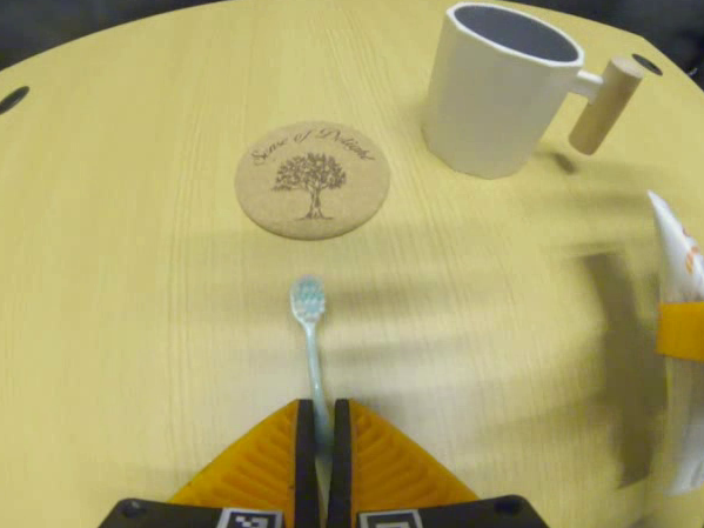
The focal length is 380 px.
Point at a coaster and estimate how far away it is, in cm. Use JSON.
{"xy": [310, 171], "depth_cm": 22.2}
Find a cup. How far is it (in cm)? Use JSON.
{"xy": [509, 61], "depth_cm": 13.8}
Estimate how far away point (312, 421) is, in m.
0.122
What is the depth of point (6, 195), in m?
0.238
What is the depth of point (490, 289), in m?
0.192
